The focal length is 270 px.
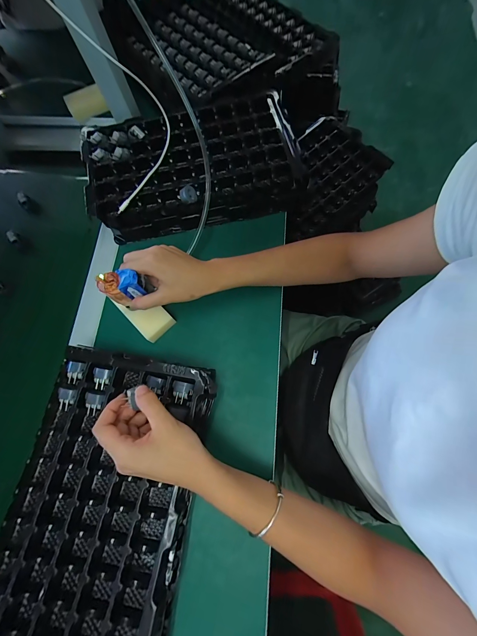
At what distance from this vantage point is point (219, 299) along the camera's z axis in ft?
1.459

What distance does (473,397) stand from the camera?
0.607ft

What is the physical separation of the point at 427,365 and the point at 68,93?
2.620 feet

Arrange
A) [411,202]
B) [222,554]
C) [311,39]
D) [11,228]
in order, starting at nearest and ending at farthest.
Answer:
[222,554] → [11,228] → [311,39] → [411,202]

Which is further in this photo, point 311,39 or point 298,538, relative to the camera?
point 311,39

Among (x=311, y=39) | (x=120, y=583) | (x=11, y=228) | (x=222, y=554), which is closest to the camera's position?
(x=120, y=583)

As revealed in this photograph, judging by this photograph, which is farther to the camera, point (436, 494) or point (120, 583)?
point (120, 583)

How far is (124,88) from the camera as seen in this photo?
1.613 feet

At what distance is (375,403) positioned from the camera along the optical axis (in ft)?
0.930

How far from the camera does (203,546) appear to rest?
0.360 meters

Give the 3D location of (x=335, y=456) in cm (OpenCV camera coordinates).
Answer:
(15.7, 22.4, 43.4)

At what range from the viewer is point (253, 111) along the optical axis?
0.499 metres

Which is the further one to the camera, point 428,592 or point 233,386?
point 233,386

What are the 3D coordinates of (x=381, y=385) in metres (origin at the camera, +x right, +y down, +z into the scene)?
(0.148, 0.070, 0.275)

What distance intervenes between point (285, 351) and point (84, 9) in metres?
0.614

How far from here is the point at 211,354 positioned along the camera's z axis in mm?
431

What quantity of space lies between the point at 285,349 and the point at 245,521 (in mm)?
335

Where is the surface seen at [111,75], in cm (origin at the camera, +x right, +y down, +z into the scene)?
(-20.7, -39.6, 45.3)

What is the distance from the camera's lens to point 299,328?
0.586 meters

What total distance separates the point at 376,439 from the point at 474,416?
111mm

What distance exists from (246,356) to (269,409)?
3.30 inches

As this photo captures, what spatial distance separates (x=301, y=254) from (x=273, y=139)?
9.67 inches

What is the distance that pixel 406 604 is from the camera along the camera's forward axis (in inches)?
9.73
